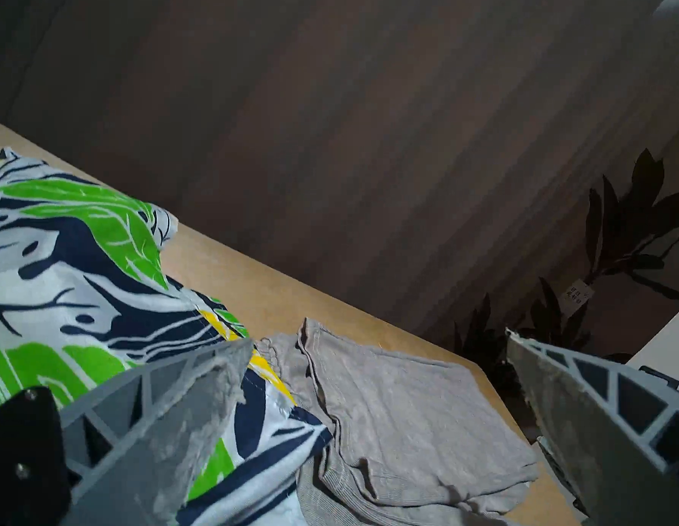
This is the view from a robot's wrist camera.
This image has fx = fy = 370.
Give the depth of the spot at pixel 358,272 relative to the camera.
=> about 1231 millimetres
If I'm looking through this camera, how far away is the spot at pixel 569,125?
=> about 1081 millimetres
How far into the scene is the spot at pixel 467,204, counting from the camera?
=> about 1171 millimetres
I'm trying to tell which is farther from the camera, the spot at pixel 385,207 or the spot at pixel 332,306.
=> the spot at pixel 385,207
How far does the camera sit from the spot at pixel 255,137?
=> about 936 millimetres
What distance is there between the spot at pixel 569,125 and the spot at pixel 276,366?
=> about 1221 millimetres
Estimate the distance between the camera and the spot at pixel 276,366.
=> about 352 millimetres
